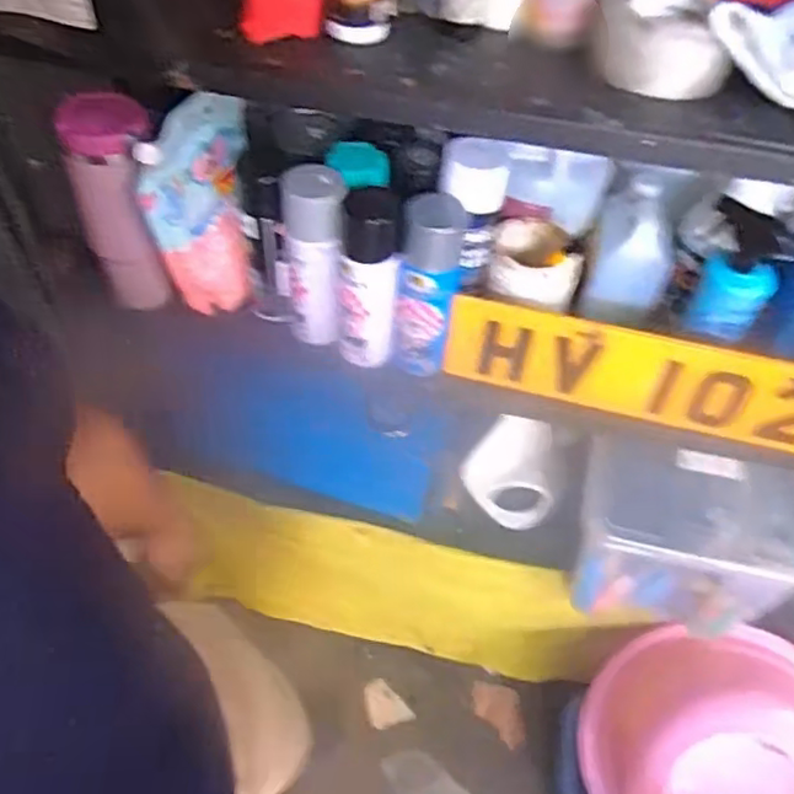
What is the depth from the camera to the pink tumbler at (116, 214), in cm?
80.6
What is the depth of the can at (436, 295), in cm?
80.3
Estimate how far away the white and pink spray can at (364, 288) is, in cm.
80.2
